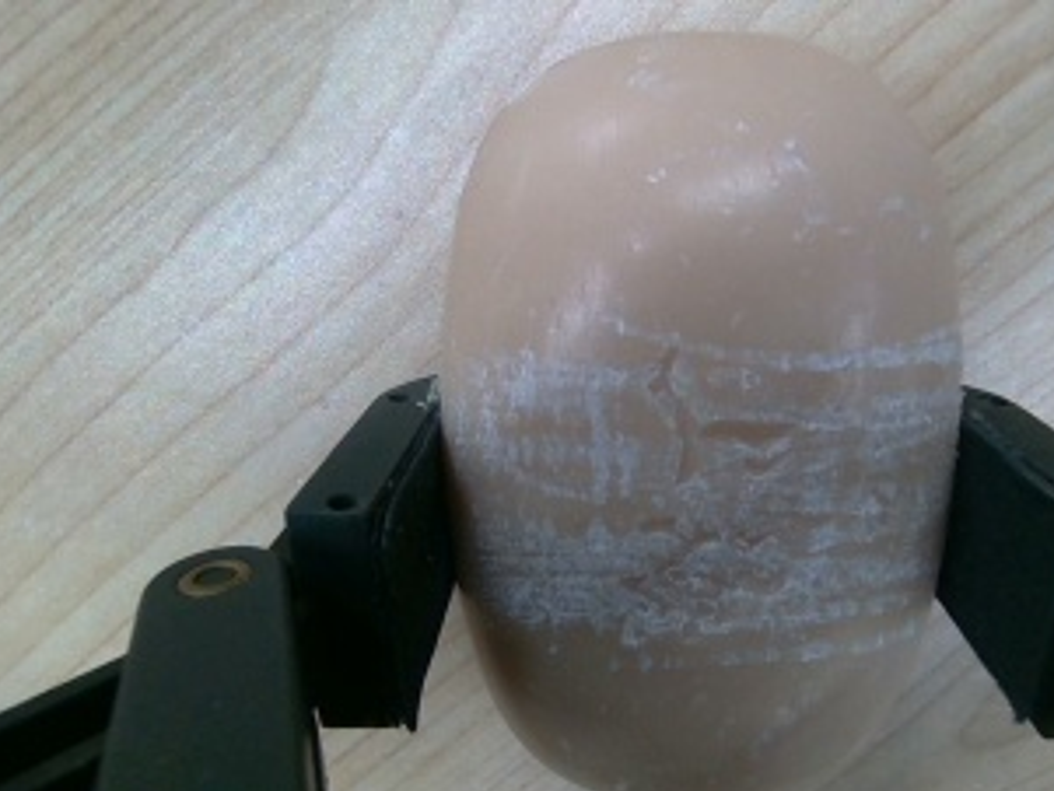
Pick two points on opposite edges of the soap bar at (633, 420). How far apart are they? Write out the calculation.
Real span ≈ 4.9 cm
Opposite edges: (446, 420), (954, 420)
Span in pixels = 954 - 446 = 508 px
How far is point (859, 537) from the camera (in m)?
0.070
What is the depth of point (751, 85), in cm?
6.6
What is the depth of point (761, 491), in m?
0.067
